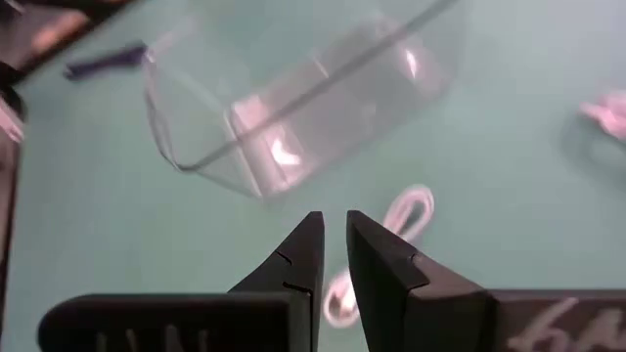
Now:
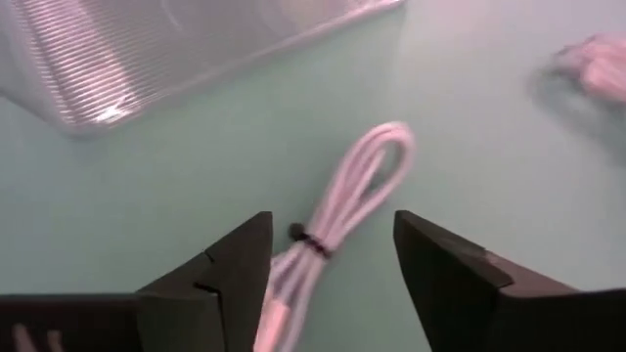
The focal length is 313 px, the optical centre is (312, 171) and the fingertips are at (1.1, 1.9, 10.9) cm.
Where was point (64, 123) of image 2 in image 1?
[257, 196]
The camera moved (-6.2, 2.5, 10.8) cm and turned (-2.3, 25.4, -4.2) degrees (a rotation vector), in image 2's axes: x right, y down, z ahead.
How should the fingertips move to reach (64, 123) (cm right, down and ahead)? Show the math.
Same point in image 1: (257, 196)
Lens distortion: small
With the camera's turn undone = (257, 196) rotated by (2.3, -25.4, 4.2) degrees = (89, 176)
Shift in y = 176 - 123 = 53 px
Pixels from centre = 176 - 171 = 5 px
Depth = (focal length * move down - pixels from centre * move ahead) / shift = (313 * 2.5 - 5 * 10.8) / 53 = (782.5 - 54) / 53 = 728.5 / 53 = 13.7 cm
Right of the camera = (x - centre x) * depth / focal length = (64 - 312) * 13.7 / 313 = -10.9 cm
Down from the camera = (y - centre y) * depth / focal length = (123 - 171) * 13.7 / 313 = -2.1 cm
From the fingertips = (right, down, depth) - fingertips = (-10.9, -2.1, 13.7) - (1.1, 1.9, 10.9) = (-12.0, -4.0, 2.8) cm
Between the fingers? no
